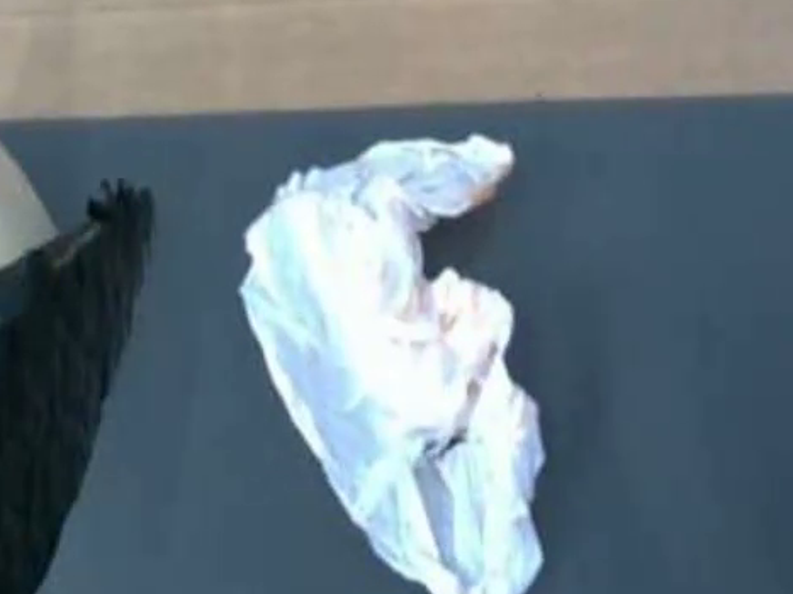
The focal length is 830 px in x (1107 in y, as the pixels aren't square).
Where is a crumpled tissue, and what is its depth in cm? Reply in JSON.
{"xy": [399, 364], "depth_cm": 19.8}
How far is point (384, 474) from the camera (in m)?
0.191
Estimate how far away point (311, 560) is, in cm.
19.2
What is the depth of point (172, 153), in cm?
24.5
